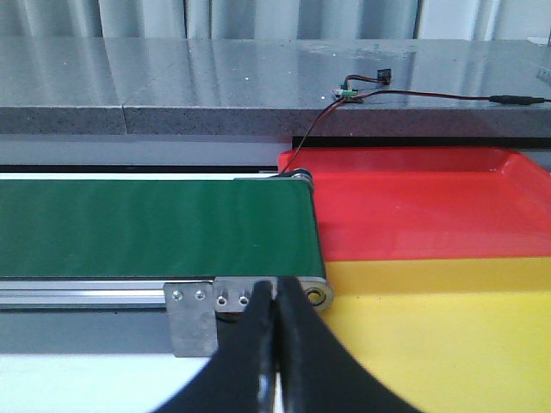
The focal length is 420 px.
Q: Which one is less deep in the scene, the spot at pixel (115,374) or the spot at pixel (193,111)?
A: the spot at pixel (115,374)
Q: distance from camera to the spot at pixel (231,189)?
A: 40.1 cm
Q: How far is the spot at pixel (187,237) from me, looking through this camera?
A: 33.0 cm
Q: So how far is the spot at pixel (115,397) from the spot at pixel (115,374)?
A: 1.9 cm
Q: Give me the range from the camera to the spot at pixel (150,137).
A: 57.2 cm
